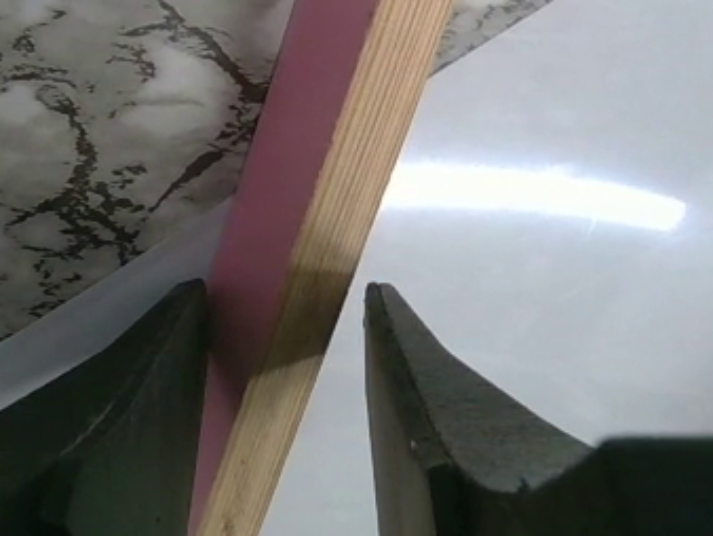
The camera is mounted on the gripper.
Please report the distance between the lens and the surface at 465,161. In centimetres, please. Answer in a sentence. It's about 17.9cm away.
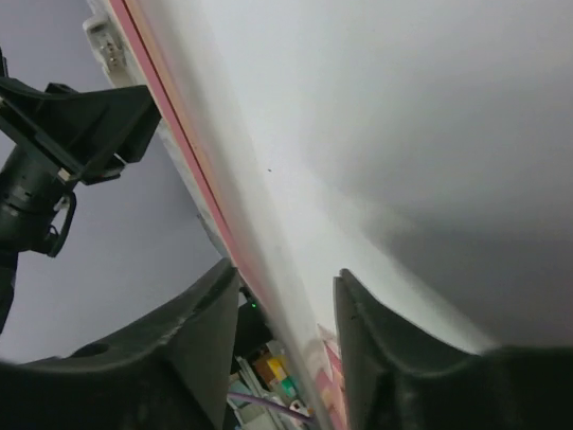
Please report the distance between the lens and the surface at 69,61. In centimetres, please. Answer in a sentence. It's about 62.3cm away.
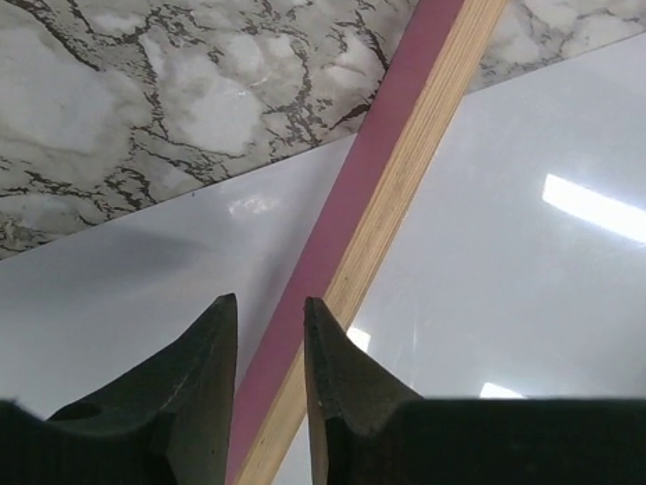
Please report the distance between the lens and the surface at 299,355. In centimetres, please. Answer in a sentence. It's about 16.6cm away.
